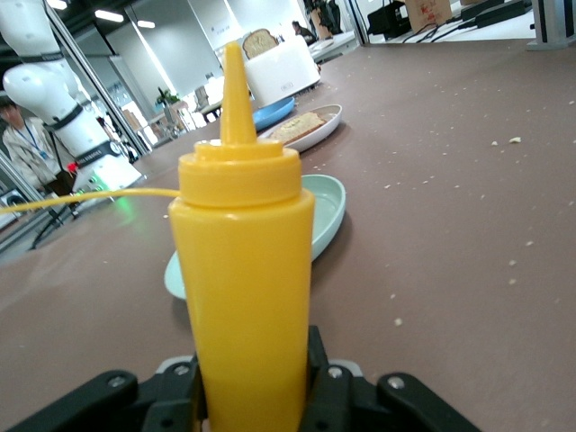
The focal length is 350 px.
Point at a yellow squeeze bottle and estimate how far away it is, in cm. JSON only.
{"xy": [243, 211], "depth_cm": 9.5}
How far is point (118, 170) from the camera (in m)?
1.047
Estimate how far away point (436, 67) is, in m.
0.693
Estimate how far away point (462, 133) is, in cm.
38.7
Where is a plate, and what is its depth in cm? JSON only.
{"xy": [328, 191], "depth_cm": 37.1}
